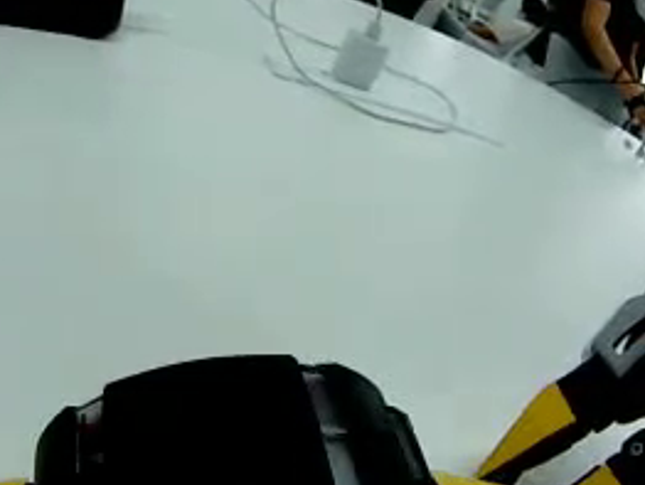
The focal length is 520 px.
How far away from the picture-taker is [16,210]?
0.209 m

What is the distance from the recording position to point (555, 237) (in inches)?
17.60

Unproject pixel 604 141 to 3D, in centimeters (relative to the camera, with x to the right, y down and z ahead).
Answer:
(63.9, -22.1, 103.5)

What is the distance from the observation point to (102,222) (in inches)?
8.97

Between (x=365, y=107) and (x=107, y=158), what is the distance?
0.944 feet

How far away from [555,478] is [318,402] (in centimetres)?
19.2

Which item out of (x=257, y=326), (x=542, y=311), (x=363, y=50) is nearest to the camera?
(x=257, y=326)

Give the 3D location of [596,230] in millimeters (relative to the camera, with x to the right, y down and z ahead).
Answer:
(307, -14, 524)

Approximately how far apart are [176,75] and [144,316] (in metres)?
0.254

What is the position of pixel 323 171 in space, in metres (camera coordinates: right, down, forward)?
(0.001, -0.048, 0.353)

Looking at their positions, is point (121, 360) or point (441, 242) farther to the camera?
point (441, 242)

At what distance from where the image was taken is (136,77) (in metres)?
0.360

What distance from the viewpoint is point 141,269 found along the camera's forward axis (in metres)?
0.217

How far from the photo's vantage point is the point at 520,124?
2.415ft

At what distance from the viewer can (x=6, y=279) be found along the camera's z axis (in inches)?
7.07

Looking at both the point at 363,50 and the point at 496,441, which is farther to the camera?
the point at 363,50

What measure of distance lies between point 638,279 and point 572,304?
181 mm

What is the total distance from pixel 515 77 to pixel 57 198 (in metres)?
1.140

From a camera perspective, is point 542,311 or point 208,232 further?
point 542,311

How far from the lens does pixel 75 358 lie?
0.169 m

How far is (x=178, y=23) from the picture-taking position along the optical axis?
498 millimetres

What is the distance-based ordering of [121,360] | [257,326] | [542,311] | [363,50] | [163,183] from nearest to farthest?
[121,360], [257,326], [163,183], [542,311], [363,50]

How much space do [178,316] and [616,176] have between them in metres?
0.848
